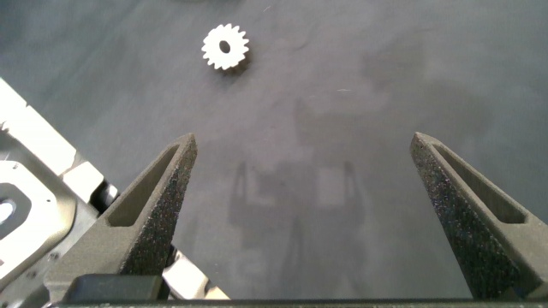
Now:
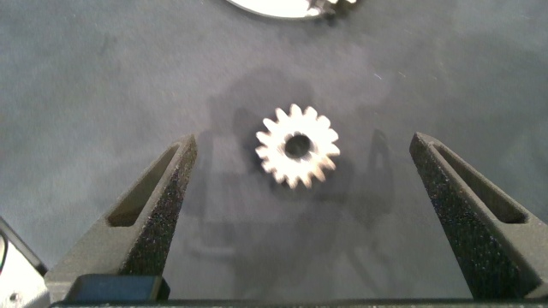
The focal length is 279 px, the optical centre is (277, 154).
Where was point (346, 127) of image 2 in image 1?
[257, 41]
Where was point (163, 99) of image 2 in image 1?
[154, 56]
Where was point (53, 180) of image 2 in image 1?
[101, 121]
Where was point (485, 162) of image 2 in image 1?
[345, 37]
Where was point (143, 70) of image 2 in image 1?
[141, 44]
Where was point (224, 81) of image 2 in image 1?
[185, 37]
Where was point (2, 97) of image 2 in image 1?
[71, 81]
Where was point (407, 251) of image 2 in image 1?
[319, 105]
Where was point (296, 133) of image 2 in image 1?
[222, 40]
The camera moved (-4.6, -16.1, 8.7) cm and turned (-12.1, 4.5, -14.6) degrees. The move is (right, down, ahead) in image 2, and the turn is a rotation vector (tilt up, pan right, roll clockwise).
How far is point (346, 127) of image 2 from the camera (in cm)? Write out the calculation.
Same point in image 1: (257, 41)
Lens distortion: small
With the camera's turn undone = (257, 41) rotated by (12.1, -4.5, 14.6) degrees = (272, -40)
Disparity in y = -40 - 127 = -167 px
Pixels from centre = -40 - 154 = -194 px
Depth = (focal length · move down - pixels from centre · move ahead) / disparity = (279 · (-16.1) - (-194) · 8.7) / (-167) = (-4491.9 - (-1687.8)) / (-167) = -2804.1 / (-167) = 16.8 cm
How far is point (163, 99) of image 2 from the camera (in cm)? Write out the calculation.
Same point in image 1: (154, 56)
Lens distortion: small
With the camera's turn undone = (154, 56) rotated by (12.1, -4.5, 14.6) degrees = (152, -59)
Disparity in y = -59 - 99 = -158 px
Pixels from centre = -59 - 154 = -213 px
Depth = (focal length · move down - pixels from centre · move ahead) / disparity = (279 · (-16.1) - (-213) · 8.7) / (-158) = (-4491.9 - (-1853.1)) / (-158) = -2638.8 / (-158) = 16.7 cm
